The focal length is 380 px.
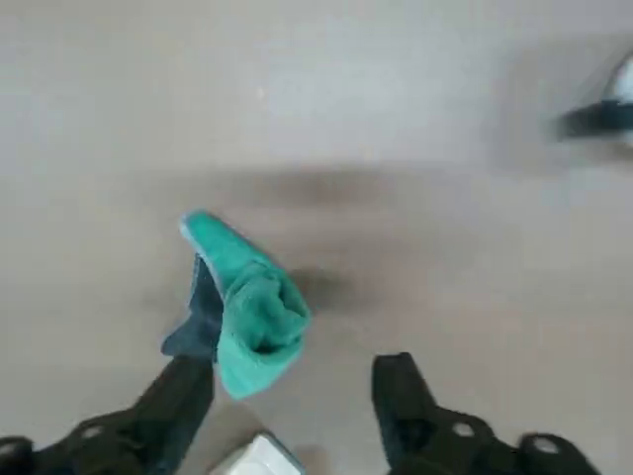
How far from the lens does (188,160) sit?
0.294 m

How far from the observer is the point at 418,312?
0.319 m

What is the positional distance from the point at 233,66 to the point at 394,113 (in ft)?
0.395

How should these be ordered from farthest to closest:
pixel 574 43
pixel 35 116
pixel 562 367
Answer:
pixel 562 367 → pixel 35 116 → pixel 574 43

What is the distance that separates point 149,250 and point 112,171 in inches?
2.70

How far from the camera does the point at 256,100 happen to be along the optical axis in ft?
0.916

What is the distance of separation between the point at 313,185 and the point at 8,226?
256 millimetres

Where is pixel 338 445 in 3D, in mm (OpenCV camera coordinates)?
(18, 194, 361)

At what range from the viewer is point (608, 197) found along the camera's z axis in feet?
0.942

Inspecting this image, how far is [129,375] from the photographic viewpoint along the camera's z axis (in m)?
0.350

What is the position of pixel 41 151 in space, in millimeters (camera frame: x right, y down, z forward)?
(-218, -70, 297)

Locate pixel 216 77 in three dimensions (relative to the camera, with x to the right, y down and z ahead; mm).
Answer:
(-75, -119, 276)

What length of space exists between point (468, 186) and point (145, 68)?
0.254 metres

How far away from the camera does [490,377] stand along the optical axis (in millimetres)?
333

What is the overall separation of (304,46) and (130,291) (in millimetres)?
243

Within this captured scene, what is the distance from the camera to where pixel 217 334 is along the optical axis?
32.0cm

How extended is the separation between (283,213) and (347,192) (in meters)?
0.053

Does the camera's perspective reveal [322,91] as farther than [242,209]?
No

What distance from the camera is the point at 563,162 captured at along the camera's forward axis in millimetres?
281

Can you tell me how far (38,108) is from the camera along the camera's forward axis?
0.944 ft

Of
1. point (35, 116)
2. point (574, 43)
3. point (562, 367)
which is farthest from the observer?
point (562, 367)

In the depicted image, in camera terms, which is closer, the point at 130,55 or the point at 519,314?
the point at 130,55
